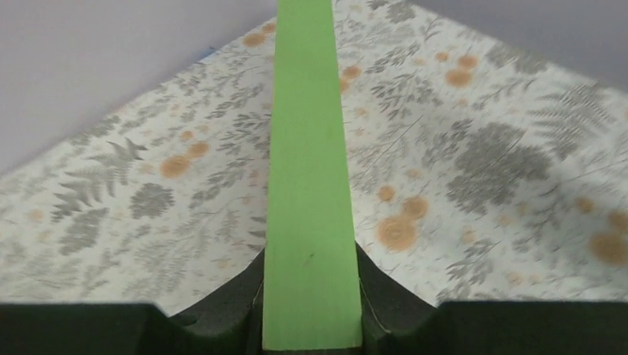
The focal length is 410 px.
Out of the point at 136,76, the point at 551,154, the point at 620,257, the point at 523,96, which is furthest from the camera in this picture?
the point at 136,76

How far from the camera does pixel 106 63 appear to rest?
61.2 cm

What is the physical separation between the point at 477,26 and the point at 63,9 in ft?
2.127

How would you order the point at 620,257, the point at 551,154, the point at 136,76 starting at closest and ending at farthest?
the point at 620,257 < the point at 551,154 < the point at 136,76

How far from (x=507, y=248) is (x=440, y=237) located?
2.80 inches

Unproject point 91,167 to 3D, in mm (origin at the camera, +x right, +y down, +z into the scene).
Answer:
(-318, -14, 583)

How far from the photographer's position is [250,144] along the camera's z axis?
0.570 metres

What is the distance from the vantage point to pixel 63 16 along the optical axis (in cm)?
54.1

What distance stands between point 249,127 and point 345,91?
6.01 inches

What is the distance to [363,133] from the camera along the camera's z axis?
55.6cm

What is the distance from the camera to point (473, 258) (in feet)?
1.395

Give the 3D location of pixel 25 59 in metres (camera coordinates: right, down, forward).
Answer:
(-0.379, -0.155, 0.539)

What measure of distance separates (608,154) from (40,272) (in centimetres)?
70.2

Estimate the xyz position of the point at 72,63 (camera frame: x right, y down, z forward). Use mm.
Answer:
(-342, -161, 579)

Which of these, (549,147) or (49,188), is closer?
(549,147)

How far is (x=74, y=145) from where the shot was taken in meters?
0.618

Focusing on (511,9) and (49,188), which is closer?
(49,188)

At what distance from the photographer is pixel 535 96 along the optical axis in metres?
0.556

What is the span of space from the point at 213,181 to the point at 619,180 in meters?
0.494

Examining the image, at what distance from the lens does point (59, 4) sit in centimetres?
53.2

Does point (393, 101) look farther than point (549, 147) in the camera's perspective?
Yes

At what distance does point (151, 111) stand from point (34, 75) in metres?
0.155

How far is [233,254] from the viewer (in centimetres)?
46.6
